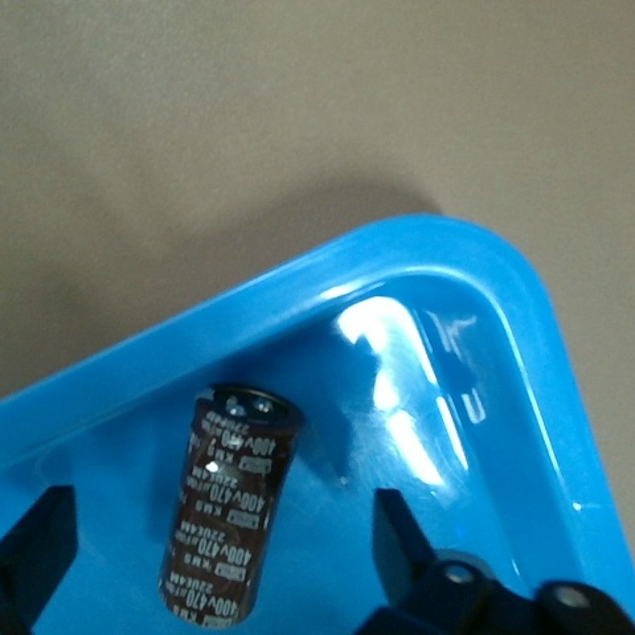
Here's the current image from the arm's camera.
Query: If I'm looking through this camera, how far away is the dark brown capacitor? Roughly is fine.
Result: Around 131 millimeters.
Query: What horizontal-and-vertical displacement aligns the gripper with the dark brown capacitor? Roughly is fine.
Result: Roughly 2 millimeters to the right and 18 millimeters up.
